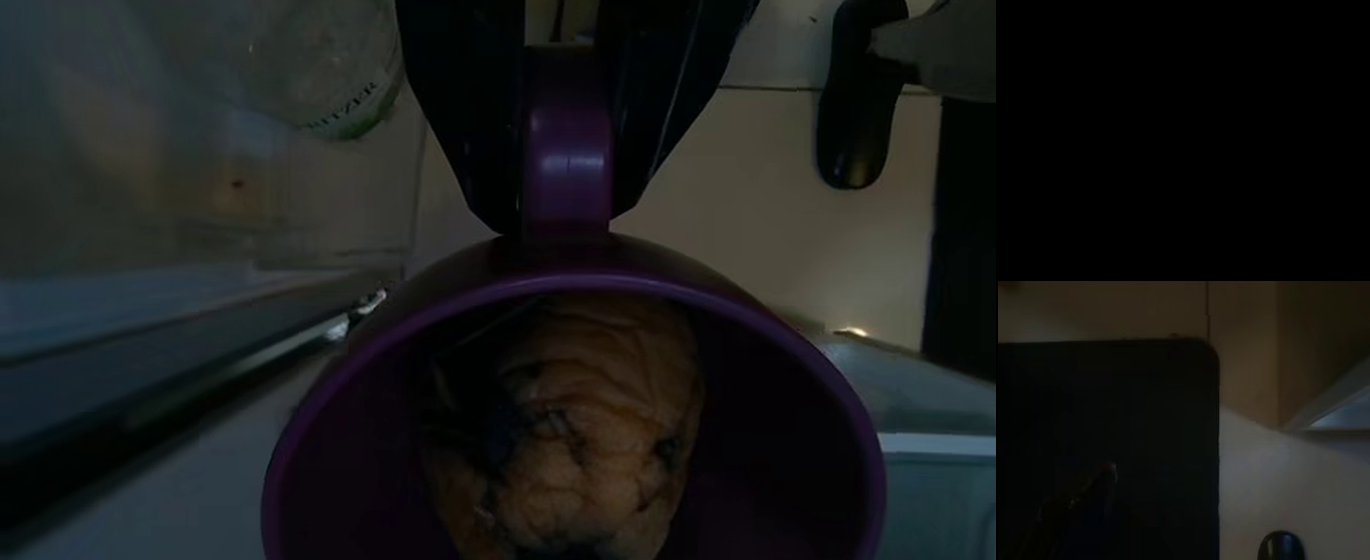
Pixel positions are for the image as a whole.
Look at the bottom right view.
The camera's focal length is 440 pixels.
- How long would a straight line from the tiled floor @ (1309,493) to pixel (1223,481) be in centimeters? Leave out the unit.
= 13.3
- What's the z-distance of the tiled floor @ (1309,493) from the camera in centimeters? Leave out the unit.
= 65.0
- How far off is pixel (1268,334) from whoever took this picture in centimeters? Leave out the unit.
= 68.8
- Is pixel (1223,481) nearer to the camera than pixel (1096,497), or the other way round?
= pixel (1096,497)
- What's the distance between pixel (1281,391) and pixel (1268,334) in centimeters? Leave out the unit.
= 10.0
- What's the distance to pixel (1277,431) from the camera position in centimeters? Leave out the unit.
= 66.7
